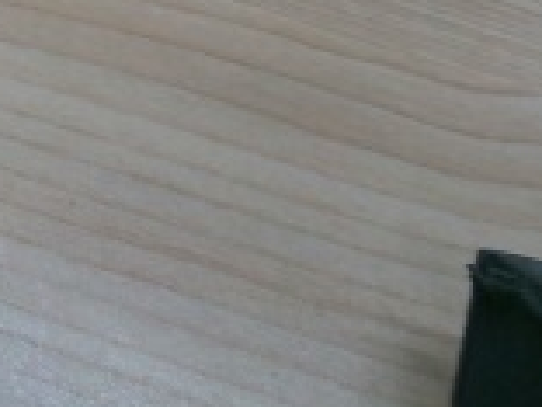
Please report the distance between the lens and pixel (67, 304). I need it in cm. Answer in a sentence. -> From the lens, pixel (67, 304) is about 10.9 centimeters away.
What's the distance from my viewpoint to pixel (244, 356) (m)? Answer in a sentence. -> From the viewpoint of this photo, pixel (244, 356) is 0.110 meters away.
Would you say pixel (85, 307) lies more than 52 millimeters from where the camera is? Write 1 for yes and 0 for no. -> 1
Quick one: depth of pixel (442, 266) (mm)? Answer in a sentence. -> The z-distance from the camera to pixel (442, 266) is 124 millimeters.
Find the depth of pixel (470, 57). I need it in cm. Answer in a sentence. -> The camera is separated from pixel (470, 57) by 14.7 centimeters.
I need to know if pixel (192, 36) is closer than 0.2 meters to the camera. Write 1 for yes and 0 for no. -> 1
